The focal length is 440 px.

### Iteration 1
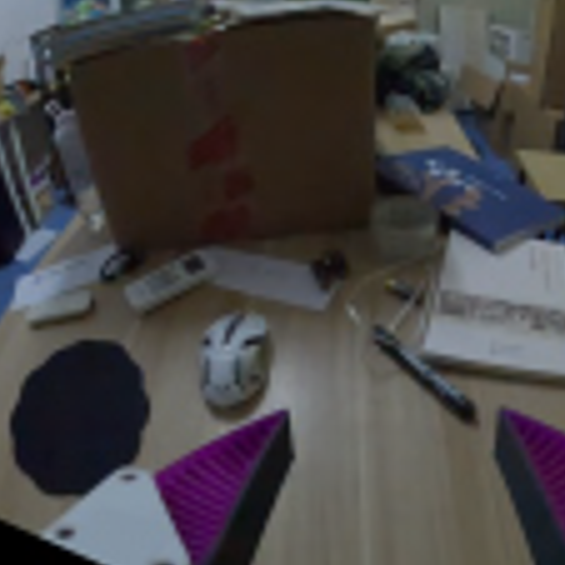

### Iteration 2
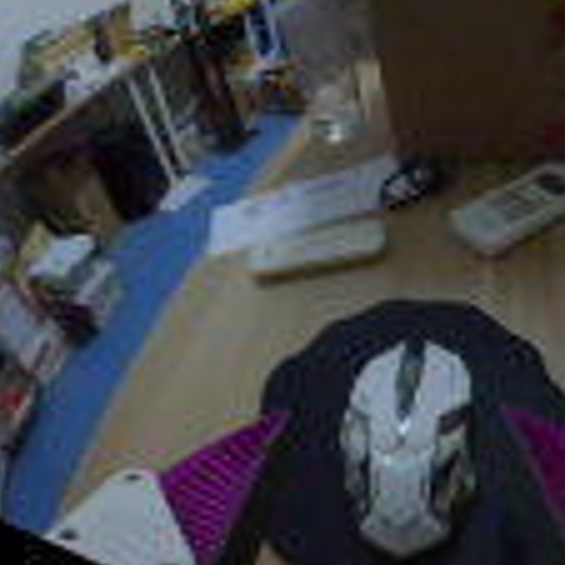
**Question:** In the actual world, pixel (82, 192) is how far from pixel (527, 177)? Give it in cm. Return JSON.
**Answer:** {"answer_cm": 199.7}

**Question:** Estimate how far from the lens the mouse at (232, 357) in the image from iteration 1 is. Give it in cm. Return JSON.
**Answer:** {"answer_cm": 42.7}

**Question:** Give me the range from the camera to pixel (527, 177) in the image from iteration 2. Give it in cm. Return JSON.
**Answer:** {"answer_cm": 34.7}

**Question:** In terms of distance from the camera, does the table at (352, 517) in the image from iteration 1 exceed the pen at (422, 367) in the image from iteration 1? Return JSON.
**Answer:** {"answer": false}

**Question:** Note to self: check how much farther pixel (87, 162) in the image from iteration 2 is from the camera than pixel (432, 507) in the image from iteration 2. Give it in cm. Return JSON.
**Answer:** {"answer_cm": 176.0}

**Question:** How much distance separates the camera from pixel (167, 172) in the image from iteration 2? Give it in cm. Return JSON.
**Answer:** {"answer_cm": 233.1}

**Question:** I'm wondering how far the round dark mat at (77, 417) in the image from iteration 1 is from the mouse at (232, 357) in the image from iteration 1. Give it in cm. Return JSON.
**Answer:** {"answer_cm": 20.5}

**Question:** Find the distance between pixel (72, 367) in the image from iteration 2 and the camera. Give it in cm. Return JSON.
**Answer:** {"answer_cm": 150.7}

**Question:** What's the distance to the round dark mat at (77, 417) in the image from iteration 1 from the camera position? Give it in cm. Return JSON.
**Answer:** {"answer_cm": 43.8}

